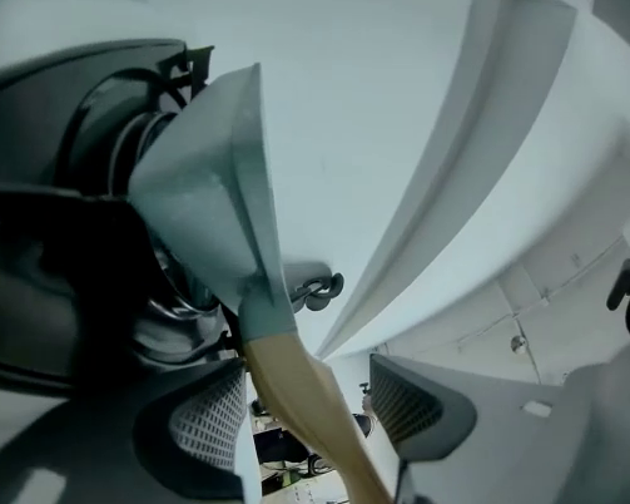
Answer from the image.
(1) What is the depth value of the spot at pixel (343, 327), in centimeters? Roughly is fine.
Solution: 202 cm.
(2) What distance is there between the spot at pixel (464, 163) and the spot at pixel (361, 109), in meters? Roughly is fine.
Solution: 0.39 m.
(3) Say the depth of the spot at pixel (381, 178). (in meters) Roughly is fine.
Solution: 0.52 m.
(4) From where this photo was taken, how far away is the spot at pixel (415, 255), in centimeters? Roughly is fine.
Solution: 79 cm.
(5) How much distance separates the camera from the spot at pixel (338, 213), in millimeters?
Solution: 595 mm.
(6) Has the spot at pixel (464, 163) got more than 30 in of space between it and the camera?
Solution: Nope.
